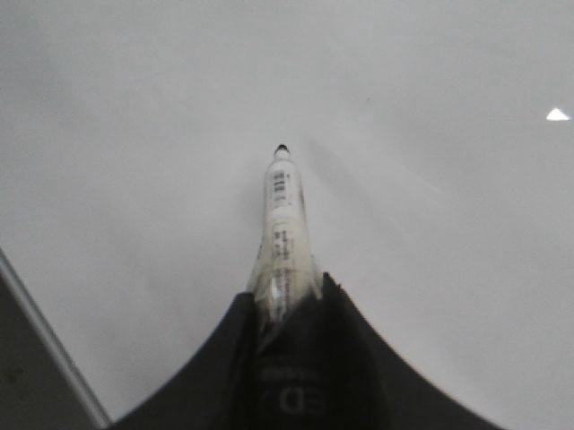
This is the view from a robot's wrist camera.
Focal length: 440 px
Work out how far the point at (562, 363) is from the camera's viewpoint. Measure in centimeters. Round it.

Approximately 19 centimeters.

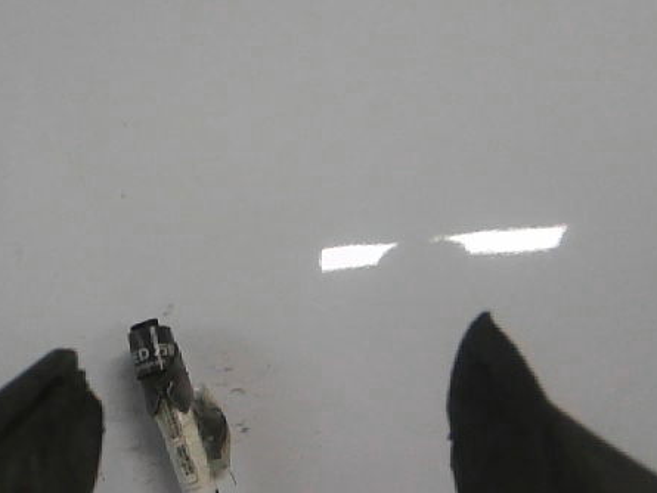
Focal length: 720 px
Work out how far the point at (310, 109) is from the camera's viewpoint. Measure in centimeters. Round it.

Approximately 38 centimeters.

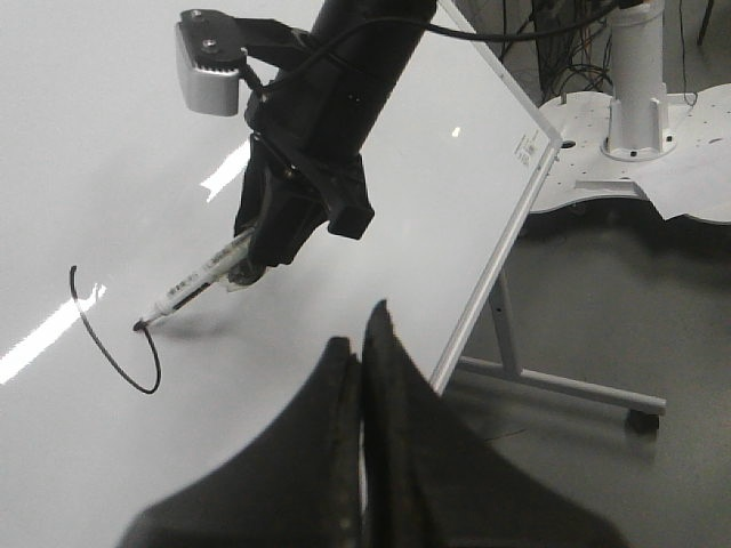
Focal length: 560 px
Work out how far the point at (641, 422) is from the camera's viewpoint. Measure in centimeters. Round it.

Approximately 120 centimeters.

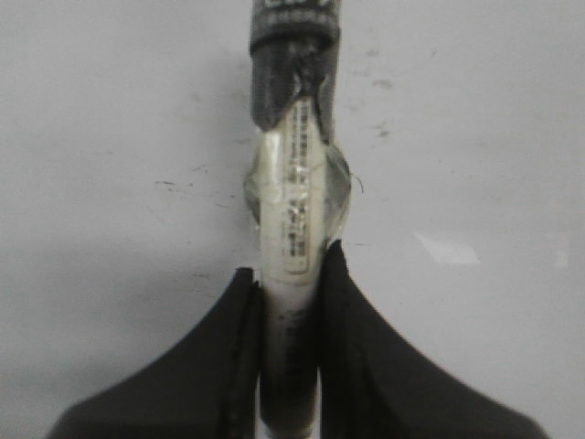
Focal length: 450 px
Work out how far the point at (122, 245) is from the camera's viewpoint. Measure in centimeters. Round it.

Approximately 19 centimeters.

